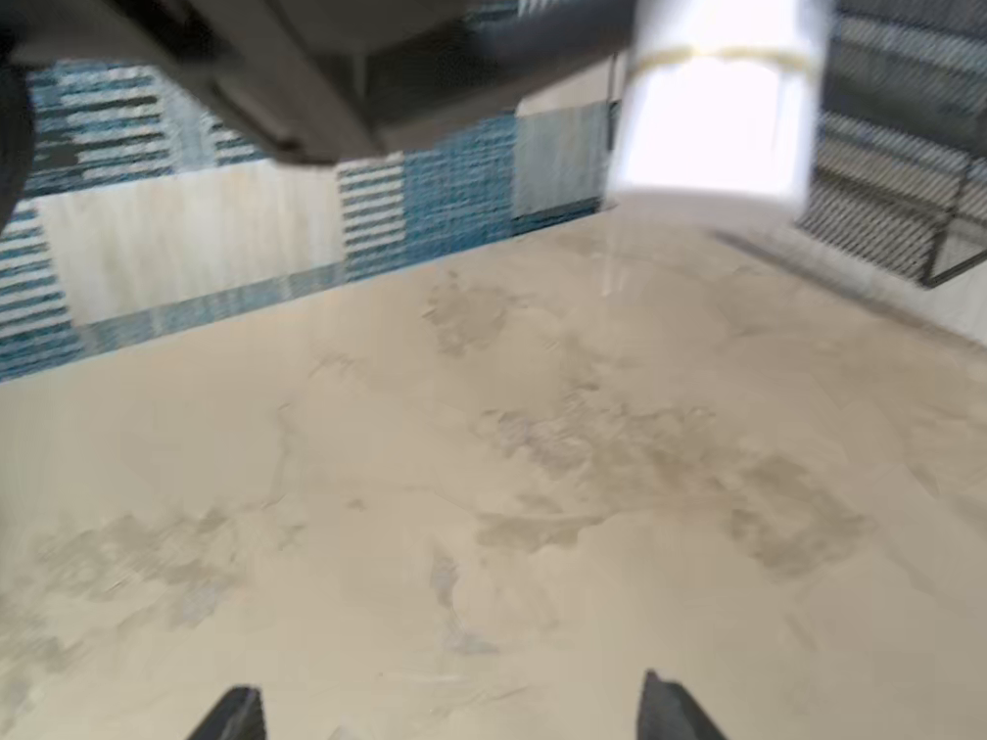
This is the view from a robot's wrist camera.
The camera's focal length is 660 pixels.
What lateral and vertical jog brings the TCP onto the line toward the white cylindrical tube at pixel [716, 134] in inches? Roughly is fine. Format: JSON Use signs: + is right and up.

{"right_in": 1, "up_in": 3}

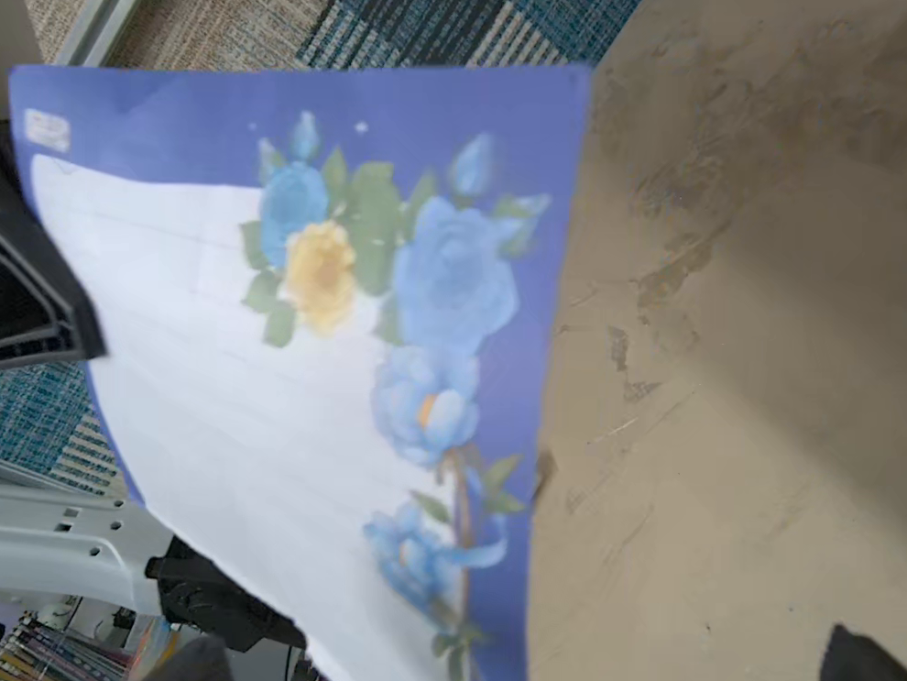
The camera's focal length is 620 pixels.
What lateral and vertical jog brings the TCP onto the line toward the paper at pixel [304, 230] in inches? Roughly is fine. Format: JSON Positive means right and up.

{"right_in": -1, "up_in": 2}

